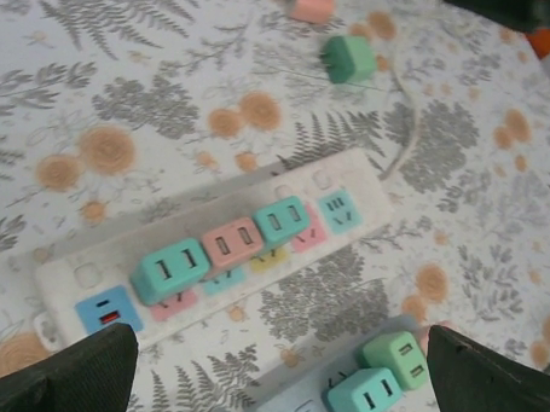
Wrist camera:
Query: Which item needs only a narrow doorway for the arm to carry it through, the teal plug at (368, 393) or the white power strip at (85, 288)?
[1] the teal plug
[2] the white power strip
Result: [1] the teal plug
Query: If a label said the white power strip is shorter than the teal plug, would the label be inaccurate?
[1] no
[2] yes
Result: [2] yes
Query: Which direction, right or left in the image, do you nudge the teal plug to move it farther from the white power strip?
[1] left
[2] right
Result: [2] right
Query: If the camera image is displayed rotated a half-turn, which side, right or left, would the teal plug be on relative to the white power strip?
[1] right
[2] left
Result: [2] left
